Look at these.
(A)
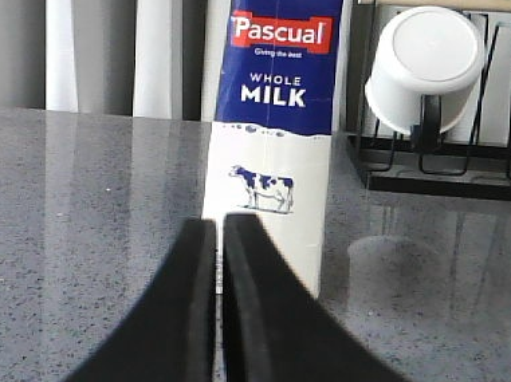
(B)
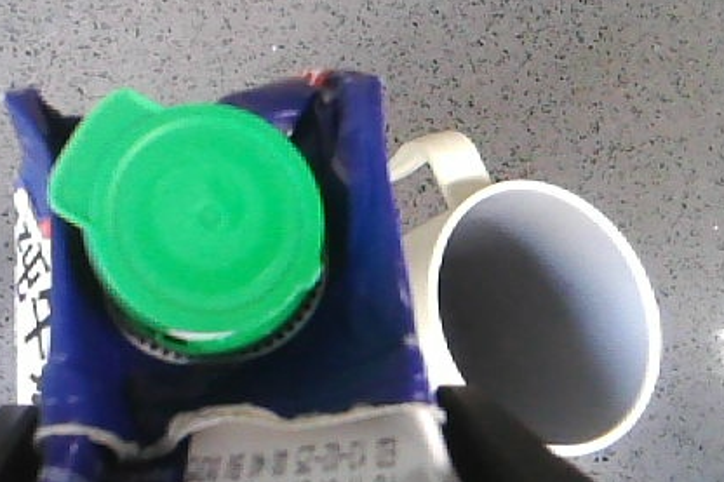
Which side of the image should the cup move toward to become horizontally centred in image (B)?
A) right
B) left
B) left
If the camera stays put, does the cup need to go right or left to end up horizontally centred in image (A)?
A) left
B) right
A) left
